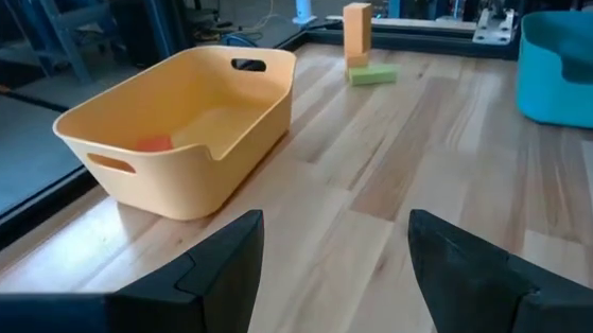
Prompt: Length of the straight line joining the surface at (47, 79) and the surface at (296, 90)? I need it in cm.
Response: 366.7

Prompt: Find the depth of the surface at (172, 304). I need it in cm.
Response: 4.8

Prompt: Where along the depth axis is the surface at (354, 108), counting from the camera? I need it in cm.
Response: 41.7

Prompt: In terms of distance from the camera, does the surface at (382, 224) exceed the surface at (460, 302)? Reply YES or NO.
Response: YES.

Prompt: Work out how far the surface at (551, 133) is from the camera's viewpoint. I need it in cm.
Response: 33.4

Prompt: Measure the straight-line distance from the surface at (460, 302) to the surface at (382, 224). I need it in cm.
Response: 18.9

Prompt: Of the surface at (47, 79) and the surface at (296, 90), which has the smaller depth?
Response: surface at (296, 90)

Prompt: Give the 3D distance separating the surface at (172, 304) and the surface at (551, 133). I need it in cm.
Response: 39.9

